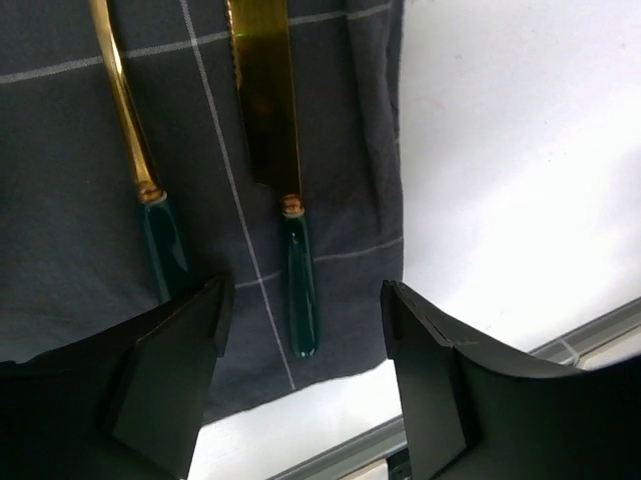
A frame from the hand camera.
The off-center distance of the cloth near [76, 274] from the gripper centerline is seven centimetres left.
